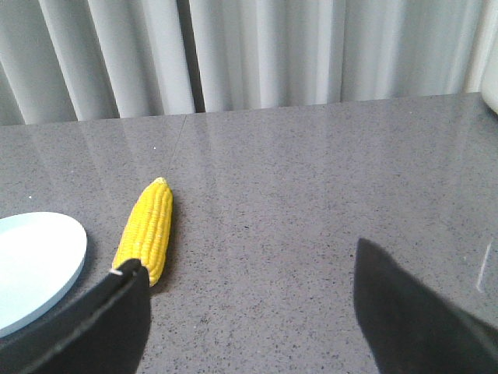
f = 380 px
How much does the wrist need to advance for the fingertips to be even with the plate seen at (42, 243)?
1: 199.3 centimetres
2: 57.2 centimetres
3: 106.8 centimetres
4: 30.7 centimetres

4

Which direction and how far sideways to align the fingertips with the plate?
1: right: 25.0 centimetres
2: left: 25.0 centimetres

2

